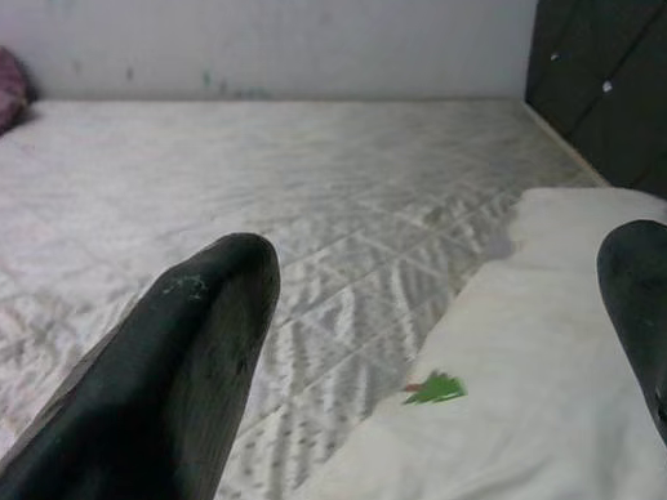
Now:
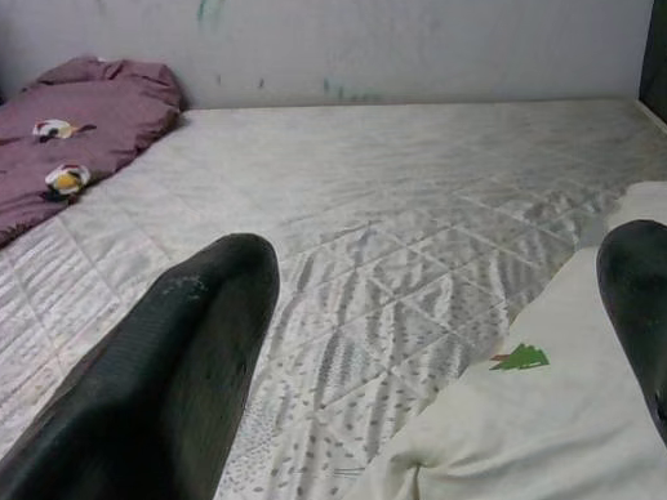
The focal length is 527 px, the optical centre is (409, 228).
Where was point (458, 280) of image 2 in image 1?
[360, 293]
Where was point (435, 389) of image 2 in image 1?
[342, 419]
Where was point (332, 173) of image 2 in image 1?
[216, 177]
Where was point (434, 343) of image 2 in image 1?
[337, 365]
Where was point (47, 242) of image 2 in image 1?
out of view
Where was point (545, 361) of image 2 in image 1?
[462, 391]
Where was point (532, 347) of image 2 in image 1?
[446, 375]
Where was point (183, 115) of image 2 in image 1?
[32, 107]
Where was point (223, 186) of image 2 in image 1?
[86, 193]
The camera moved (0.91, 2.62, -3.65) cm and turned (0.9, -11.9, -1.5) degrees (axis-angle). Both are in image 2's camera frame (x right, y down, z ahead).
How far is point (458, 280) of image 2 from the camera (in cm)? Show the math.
Match in image 1: (360, 293)
Lens distortion: small
Corrected for the turn = (360, 293) rotated by (-0.9, 11.9, 1.5) degrees = (468, 302)
Disparity in y = 302 - 280 = 22 px
Pixels from centre = 302 - 228 = 74 px
Depth = (focal length * move down - pixels from centre * move ahead) / disparity = (527 * 2.62 - 74 * (-3.65)) / 22 = (1380.74 - (-270.1)) / 22 = 1650.84 / 22 = 75.0 cm
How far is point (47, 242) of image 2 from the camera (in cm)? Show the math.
Match in image 1: out of view, so can't triangulate
Estimated depth: about 88.6 cm
